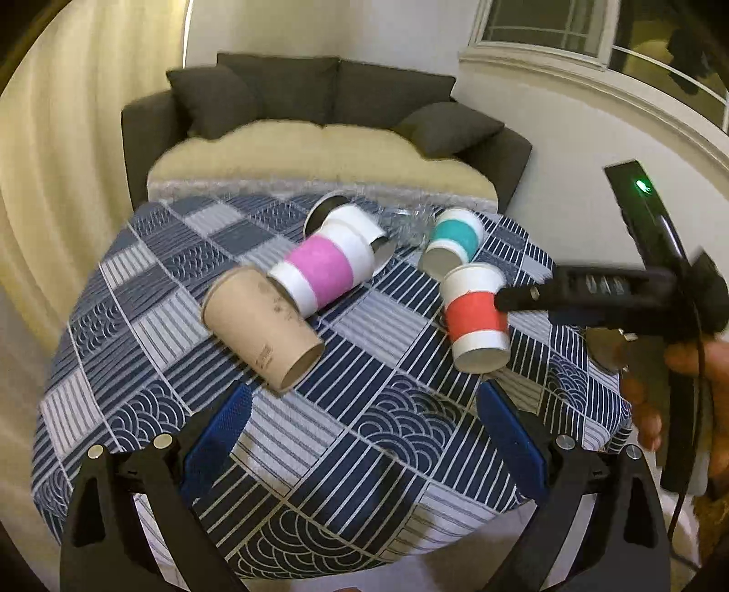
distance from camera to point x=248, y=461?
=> 16.6 cm
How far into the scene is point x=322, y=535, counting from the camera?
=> 13.9 cm
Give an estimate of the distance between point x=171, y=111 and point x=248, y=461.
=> 96.7 cm
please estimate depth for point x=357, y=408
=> 21.6 cm
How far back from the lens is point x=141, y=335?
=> 21.0 cm
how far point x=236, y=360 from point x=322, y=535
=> 15.8 cm
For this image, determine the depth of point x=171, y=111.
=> 55.6 cm
